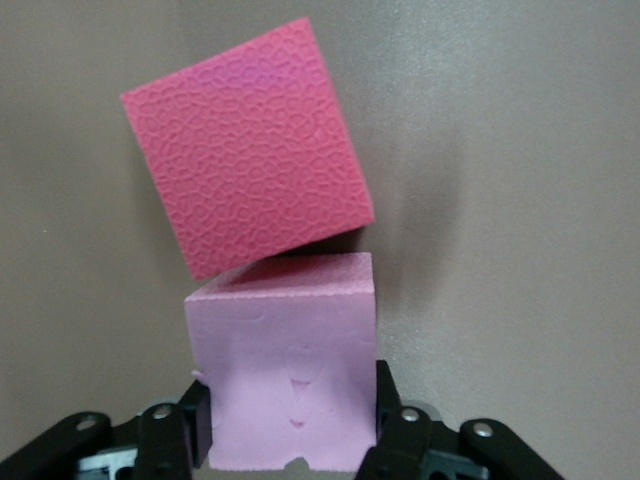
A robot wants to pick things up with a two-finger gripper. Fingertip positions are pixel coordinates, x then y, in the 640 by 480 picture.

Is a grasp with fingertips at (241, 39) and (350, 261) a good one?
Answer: Yes

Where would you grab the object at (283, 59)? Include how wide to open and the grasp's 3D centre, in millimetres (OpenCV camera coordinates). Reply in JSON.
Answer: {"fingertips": [[222, 47], [281, 284]], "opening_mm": 89, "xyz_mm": [-26, -27, 143]}

